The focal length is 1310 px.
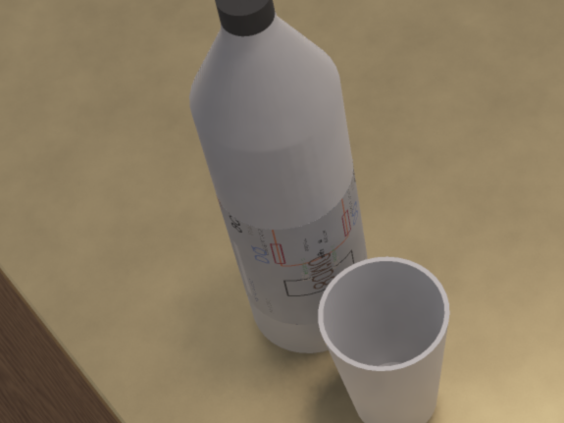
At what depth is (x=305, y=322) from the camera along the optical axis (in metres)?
0.88

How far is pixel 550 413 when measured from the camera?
867 millimetres

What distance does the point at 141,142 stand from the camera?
105.0cm

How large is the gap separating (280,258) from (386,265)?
67mm

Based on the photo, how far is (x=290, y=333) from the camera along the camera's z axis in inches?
35.40

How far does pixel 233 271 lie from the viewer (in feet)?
3.17

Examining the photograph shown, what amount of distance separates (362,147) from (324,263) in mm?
205

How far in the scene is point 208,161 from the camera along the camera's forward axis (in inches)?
30.49

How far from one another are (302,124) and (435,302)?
162mm

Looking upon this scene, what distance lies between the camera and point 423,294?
827 mm

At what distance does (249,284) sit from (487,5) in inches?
14.19

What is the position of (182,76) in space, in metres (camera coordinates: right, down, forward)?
(-0.082, -0.112, 1.085)

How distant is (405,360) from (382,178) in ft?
0.54

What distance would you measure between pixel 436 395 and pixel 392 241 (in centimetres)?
14.2

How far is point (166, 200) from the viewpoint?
1.01 meters

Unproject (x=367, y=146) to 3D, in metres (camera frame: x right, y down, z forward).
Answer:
(0.066, -0.050, 1.016)

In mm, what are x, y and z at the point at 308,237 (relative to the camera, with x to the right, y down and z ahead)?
(16, 16, 803)

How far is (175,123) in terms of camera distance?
105.7 cm
